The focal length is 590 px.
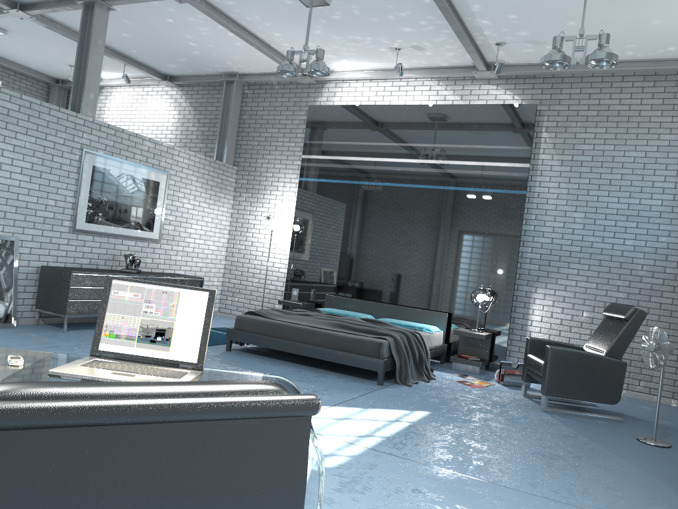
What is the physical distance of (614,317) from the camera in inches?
231

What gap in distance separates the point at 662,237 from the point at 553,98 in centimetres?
220

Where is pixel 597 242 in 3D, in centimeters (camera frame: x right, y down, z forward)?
(320, -15, 728)

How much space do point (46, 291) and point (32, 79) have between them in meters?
6.56

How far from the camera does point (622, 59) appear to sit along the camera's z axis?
7.05 metres

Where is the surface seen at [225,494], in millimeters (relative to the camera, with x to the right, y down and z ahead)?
(-142, 299, 734)

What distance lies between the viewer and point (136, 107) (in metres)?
10.9

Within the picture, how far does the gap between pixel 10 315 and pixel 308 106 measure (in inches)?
204

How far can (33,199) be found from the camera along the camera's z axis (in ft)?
21.5

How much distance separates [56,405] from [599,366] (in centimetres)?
570

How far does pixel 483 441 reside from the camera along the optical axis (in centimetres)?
426

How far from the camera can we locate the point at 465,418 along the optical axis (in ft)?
16.0

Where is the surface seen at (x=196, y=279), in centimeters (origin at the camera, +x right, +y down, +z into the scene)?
(-201, 35, 831)

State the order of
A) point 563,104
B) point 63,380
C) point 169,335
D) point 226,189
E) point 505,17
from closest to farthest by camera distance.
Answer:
point 63,380
point 169,335
point 505,17
point 563,104
point 226,189

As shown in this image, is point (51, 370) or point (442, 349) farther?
point (442, 349)

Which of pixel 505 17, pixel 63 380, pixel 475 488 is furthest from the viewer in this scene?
pixel 505 17

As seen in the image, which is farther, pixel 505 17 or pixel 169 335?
pixel 505 17

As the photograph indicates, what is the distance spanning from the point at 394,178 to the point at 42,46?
616 cm

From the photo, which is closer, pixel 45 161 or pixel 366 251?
pixel 45 161

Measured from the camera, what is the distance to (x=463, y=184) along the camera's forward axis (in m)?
7.92

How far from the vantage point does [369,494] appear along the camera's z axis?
118 inches

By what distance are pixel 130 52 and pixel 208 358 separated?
5680 millimetres

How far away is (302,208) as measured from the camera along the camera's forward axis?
900 cm
